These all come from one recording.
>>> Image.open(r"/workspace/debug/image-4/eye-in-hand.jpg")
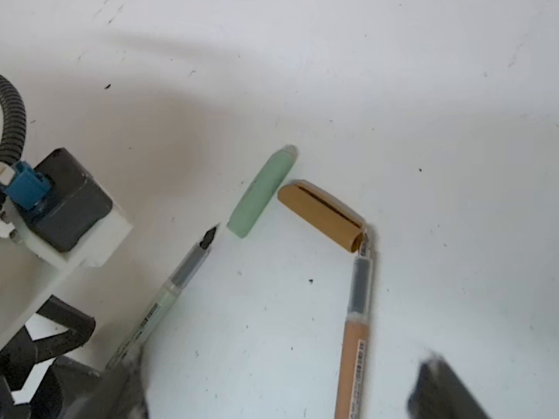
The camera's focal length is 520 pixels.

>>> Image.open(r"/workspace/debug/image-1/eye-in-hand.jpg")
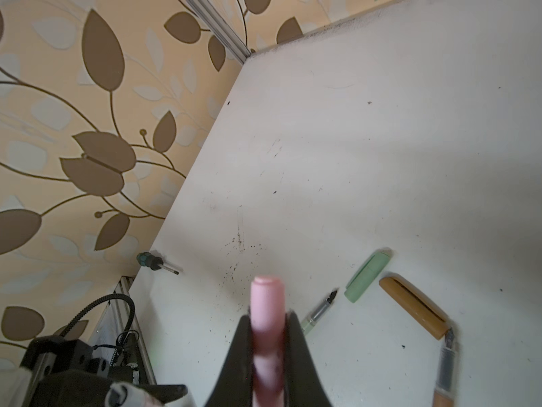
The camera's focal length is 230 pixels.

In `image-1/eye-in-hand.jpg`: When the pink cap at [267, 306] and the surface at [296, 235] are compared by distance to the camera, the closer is the pink cap at [267, 306].
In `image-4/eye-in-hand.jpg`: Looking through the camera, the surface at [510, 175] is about 28.0 centimeters away.
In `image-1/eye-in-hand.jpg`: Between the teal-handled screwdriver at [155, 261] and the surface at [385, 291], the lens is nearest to the surface at [385, 291].
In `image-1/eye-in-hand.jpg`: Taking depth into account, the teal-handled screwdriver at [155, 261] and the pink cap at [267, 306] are 53.3 centimeters apart.
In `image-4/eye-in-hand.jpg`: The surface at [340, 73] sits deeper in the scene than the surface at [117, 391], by 24.4 centimeters.
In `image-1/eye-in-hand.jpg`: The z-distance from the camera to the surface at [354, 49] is 38.6 centimeters.
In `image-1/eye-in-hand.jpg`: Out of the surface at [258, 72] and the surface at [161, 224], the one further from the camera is the surface at [161, 224].
